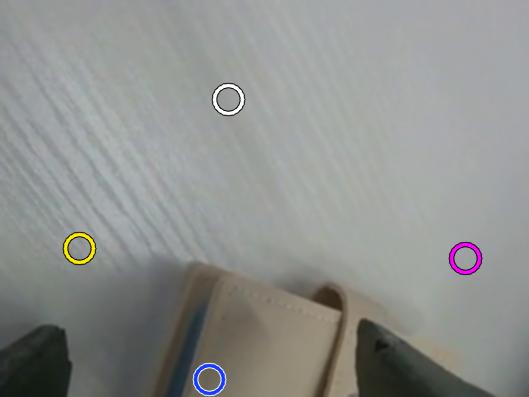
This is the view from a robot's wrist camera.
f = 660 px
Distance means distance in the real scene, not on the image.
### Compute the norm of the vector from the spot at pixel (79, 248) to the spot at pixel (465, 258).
15.0 cm

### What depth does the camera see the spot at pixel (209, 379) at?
15.3 cm

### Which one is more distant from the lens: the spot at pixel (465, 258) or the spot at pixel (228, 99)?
The spot at pixel (465, 258)

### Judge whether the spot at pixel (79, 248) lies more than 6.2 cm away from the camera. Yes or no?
Yes

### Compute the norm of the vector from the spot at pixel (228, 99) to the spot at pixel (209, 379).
7.0 cm

